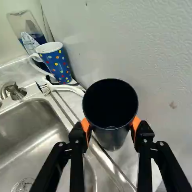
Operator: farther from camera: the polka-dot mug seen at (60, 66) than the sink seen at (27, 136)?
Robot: nope
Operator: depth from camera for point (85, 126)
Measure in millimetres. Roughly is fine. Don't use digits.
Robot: one hundred forty-four millimetres
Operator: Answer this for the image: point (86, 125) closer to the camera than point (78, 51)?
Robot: yep
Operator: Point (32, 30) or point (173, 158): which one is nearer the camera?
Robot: point (173, 158)
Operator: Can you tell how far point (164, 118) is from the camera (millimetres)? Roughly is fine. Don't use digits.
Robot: one hundred forty-five millimetres
